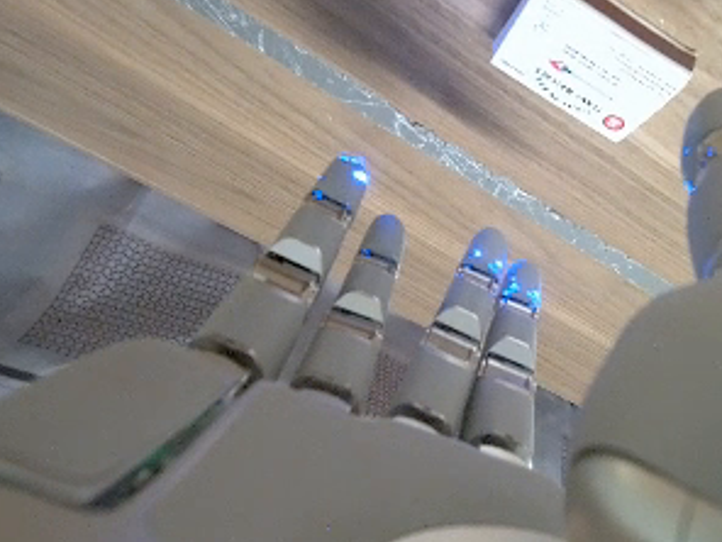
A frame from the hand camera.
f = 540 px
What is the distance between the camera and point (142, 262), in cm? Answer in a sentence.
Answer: Point (142, 262) sits 46 cm from the camera.
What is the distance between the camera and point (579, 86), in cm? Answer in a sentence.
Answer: Point (579, 86) sits 17 cm from the camera.
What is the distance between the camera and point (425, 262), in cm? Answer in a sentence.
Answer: Point (425, 262) sits 38 cm from the camera.
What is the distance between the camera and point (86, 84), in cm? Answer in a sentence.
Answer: Point (86, 84) sits 35 cm from the camera.
